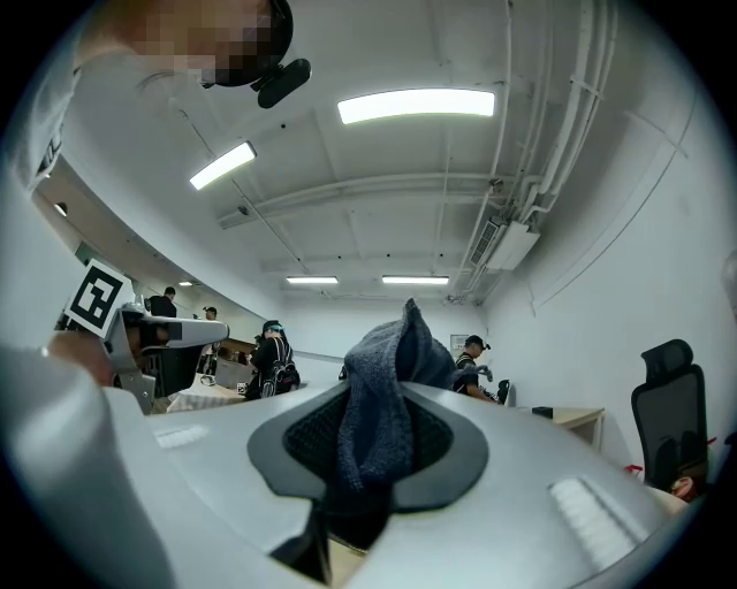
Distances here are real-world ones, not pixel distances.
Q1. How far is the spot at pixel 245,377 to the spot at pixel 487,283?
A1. Close to 4.76 metres.

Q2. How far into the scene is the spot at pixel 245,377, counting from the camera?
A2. About 1.49 metres from the camera.

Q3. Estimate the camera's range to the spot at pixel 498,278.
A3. Roughly 3.24 metres from the viewpoint.

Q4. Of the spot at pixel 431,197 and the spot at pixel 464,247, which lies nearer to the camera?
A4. The nearer one is the spot at pixel 431,197.

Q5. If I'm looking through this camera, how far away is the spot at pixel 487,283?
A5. Roughly 3.63 metres.

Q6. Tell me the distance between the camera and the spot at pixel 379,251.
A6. It's about 3.50 metres away.

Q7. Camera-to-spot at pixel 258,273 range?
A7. It's roughly 4.18 metres from the lens.

